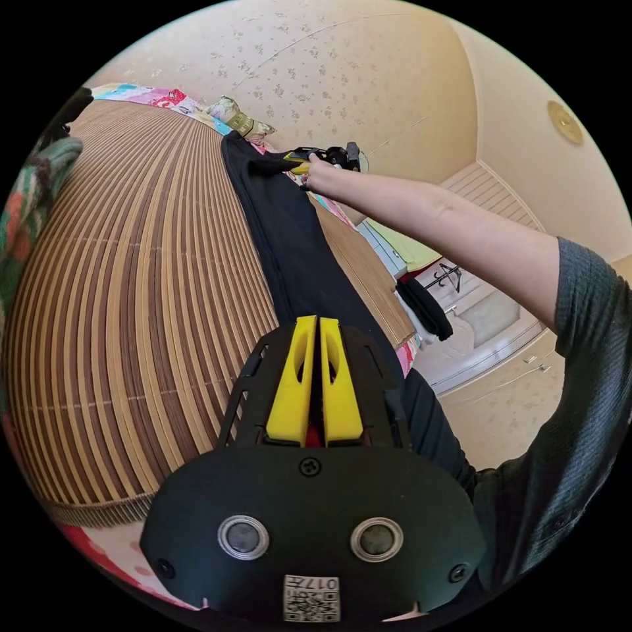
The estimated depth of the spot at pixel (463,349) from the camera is 82.7 in.
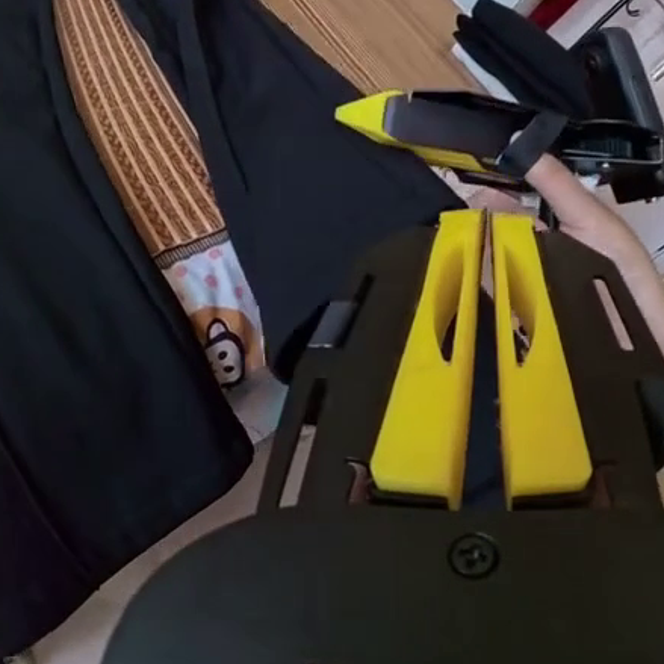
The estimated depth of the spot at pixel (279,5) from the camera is 21.6 in.
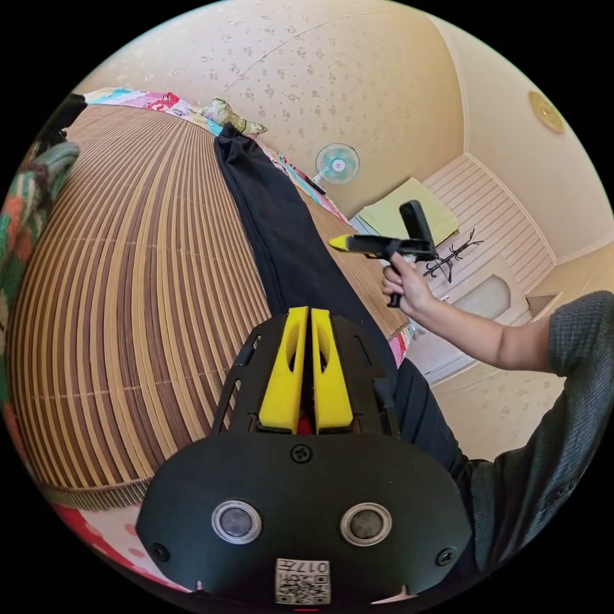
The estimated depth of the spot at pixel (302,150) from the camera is 50.7 in.
